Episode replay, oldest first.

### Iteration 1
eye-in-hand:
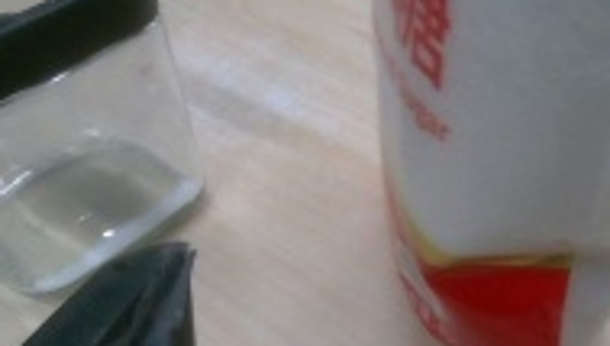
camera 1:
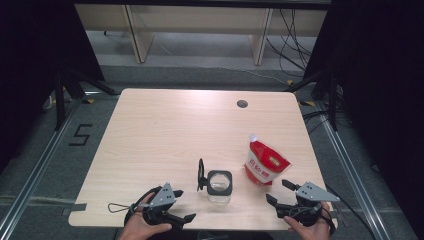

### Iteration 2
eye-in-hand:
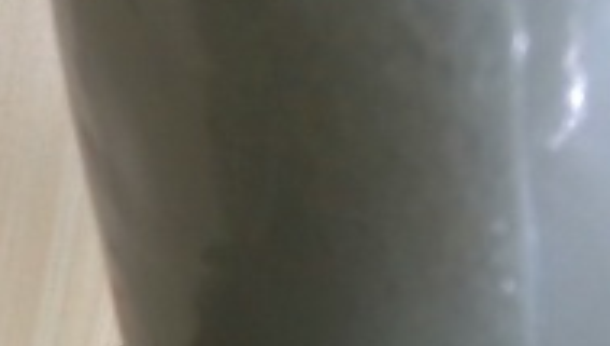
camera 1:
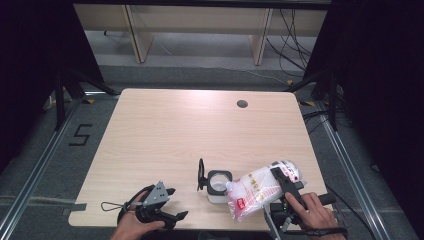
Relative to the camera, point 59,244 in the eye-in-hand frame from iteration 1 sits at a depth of 8.4 inches.
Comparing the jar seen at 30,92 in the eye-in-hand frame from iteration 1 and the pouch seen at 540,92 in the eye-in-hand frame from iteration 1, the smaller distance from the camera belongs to the pouch.
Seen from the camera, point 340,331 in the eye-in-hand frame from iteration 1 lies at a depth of 7.6 inches.
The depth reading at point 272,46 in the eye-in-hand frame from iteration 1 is 12.6 inches.
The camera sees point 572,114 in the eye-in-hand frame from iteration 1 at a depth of 4.0 inches.
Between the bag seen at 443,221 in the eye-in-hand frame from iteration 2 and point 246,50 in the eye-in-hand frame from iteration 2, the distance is 0.8 inches.
